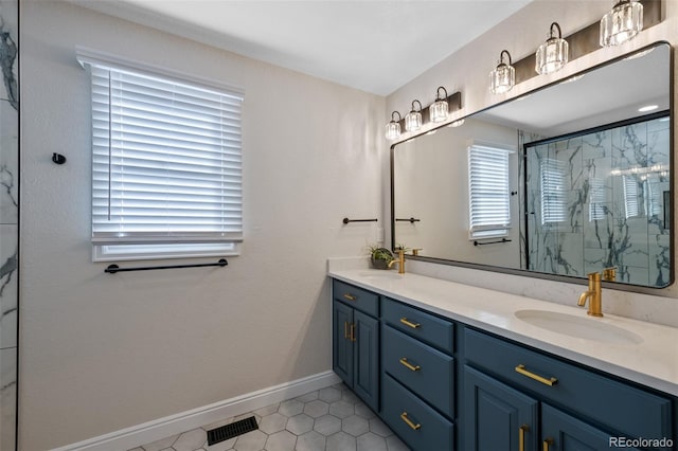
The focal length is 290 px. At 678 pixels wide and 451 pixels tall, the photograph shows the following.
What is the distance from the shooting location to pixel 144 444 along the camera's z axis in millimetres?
1639

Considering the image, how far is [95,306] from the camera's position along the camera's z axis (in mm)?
1549

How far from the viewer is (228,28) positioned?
1688 millimetres

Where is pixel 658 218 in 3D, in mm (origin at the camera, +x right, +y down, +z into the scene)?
(1228, -26, 1111)

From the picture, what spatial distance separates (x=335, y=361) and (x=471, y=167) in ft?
5.61

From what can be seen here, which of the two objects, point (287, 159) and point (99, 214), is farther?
point (287, 159)

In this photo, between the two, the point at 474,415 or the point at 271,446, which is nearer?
the point at 474,415

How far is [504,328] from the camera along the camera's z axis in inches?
40.9

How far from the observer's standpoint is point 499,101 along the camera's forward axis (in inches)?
65.0

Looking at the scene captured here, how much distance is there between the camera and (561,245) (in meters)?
1.39

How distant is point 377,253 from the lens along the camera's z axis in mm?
2365

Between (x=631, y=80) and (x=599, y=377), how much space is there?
1171 mm

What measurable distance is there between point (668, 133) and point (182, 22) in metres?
2.35

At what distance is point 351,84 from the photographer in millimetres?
2309

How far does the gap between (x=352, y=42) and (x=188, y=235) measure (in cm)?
157

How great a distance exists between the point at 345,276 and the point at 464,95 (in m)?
1.42

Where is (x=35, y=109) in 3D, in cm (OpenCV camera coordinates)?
(-151, -58, 143)

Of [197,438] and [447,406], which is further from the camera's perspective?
[197,438]

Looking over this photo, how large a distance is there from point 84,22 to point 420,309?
230cm

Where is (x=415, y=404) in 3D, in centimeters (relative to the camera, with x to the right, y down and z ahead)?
(39, 90, 145)

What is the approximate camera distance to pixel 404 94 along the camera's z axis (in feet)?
7.65
